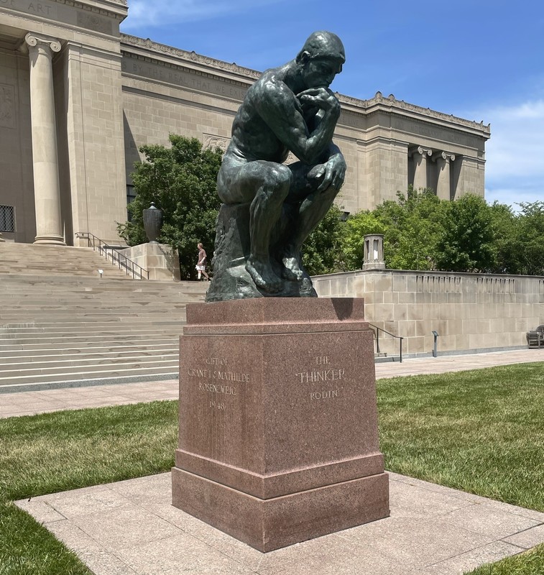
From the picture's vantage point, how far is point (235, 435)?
4.58 meters

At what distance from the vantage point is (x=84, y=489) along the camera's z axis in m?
5.81

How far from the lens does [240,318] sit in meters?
4.67

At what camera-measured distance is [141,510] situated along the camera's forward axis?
5066mm

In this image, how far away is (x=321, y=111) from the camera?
196 inches

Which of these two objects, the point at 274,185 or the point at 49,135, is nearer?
the point at 274,185

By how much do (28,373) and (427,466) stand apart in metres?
10.8

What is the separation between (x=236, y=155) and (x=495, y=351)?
21268 millimetres

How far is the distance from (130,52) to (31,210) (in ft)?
44.7

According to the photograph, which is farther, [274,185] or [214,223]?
[214,223]

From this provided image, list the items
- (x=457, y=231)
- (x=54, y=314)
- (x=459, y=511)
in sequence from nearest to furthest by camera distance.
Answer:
(x=459, y=511) < (x=54, y=314) < (x=457, y=231)

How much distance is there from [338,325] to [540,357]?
1797 centimetres

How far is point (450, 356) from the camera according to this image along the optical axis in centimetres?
2209

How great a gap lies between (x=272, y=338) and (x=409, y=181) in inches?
2224

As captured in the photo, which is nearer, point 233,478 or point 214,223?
point 233,478

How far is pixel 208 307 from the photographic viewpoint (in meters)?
5.05

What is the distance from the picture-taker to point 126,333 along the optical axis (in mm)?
17672

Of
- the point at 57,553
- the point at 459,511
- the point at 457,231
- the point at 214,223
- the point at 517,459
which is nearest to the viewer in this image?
the point at 57,553

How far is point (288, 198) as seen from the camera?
523cm

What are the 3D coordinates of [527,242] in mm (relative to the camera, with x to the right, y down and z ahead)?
(17088, -3008, 38656)

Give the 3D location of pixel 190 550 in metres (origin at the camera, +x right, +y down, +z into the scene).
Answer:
(-0.60, 1.92, 4.20)

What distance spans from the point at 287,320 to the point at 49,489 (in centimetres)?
319

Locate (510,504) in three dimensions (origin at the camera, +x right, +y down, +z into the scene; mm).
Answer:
(2115, 1921, 5117)
